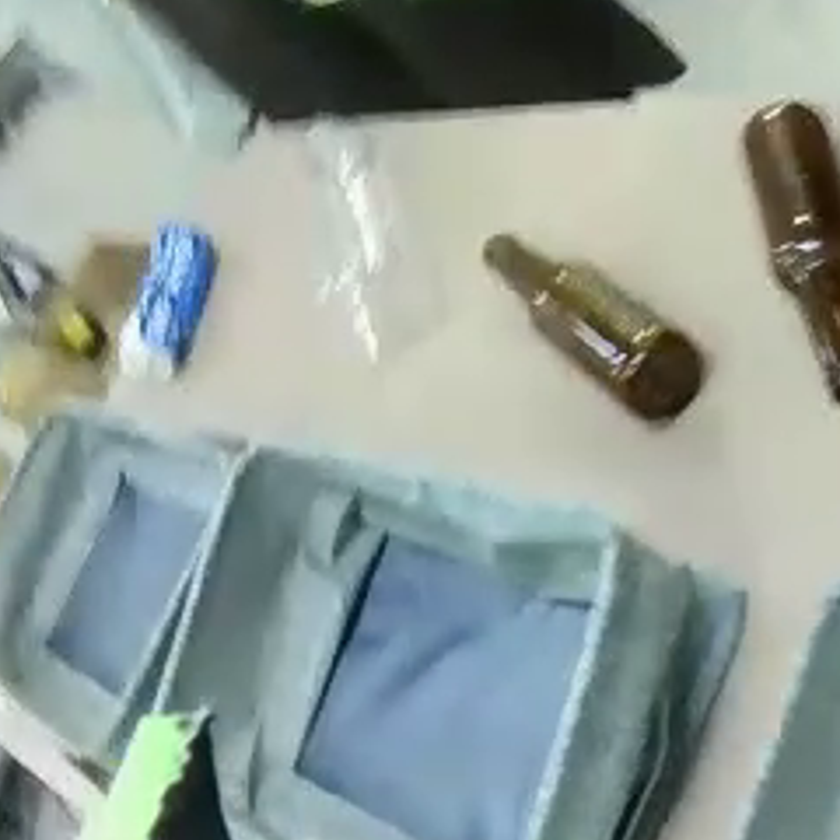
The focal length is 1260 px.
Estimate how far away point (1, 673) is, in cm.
93.2
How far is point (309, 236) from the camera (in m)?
1.02
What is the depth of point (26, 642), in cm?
96.9
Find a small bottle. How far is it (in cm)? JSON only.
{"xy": [610, 337], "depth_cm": 69.6}
